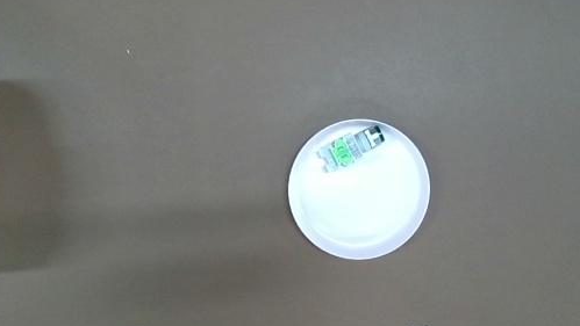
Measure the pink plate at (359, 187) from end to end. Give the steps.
Physical size ≈ 18.7 cm
Opposite edges: (287, 189), (430, 189)
Size in pixels = 430 − 287 = 143 px
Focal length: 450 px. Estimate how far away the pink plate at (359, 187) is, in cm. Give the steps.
Depth = focal length × physical size ÷ size in pixels = 450 × 18.7 ÷ 143 = 58.8 cm
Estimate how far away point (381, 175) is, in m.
0.60
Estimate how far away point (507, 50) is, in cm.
58.7
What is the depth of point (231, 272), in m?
0.61
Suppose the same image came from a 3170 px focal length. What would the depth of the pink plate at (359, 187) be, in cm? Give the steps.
Depth = focal length × physical size ÷ size in pixels = 3170 × 18.7 ÷ 143 = 414.5 cm
